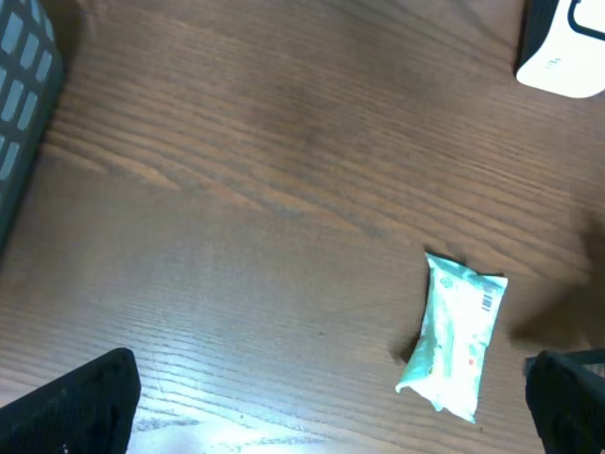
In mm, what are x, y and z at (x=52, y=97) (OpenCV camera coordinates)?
(-196, -102, 334)

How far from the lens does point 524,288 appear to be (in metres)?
0.38

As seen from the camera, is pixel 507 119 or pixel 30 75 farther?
pixel 507 119

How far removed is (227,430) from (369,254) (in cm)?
19.2

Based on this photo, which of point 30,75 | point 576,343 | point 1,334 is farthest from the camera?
point 576,343

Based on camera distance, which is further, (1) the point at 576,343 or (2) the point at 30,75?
(1) the point at 576,343

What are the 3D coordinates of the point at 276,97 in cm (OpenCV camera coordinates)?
(-2.2, -11.5, 36.6)

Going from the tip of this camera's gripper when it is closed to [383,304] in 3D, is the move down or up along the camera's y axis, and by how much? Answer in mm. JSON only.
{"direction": "down", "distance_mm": 36}

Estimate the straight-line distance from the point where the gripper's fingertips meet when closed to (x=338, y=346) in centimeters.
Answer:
27.5

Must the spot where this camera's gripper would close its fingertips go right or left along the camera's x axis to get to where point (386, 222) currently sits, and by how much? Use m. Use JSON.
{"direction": "right", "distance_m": 0.071}

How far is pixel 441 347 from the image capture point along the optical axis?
36.6 cm

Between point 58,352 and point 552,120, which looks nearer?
point 58,352

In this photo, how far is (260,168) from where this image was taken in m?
0.36

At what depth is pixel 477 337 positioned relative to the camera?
1.221 ft

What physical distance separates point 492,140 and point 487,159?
0.065 ft

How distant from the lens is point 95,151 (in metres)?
0.35

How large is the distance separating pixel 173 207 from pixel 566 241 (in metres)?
0.37

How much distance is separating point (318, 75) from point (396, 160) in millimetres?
105

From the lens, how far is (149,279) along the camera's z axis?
34.7cm

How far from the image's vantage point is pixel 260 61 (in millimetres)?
366

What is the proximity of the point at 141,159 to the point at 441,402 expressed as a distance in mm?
338

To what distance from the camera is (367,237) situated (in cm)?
36.7

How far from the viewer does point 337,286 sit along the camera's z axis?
1.187 ft

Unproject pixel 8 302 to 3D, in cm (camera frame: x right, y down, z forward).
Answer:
(-23.1, 5.9, 33.5)

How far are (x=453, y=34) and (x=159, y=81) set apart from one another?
27.7cm

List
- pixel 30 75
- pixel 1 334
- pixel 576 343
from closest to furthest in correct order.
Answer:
pixel 30 75 → pixel 1 334 → pixel 576 343

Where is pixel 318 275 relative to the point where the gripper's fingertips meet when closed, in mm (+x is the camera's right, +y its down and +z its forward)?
(9, 9, 266)
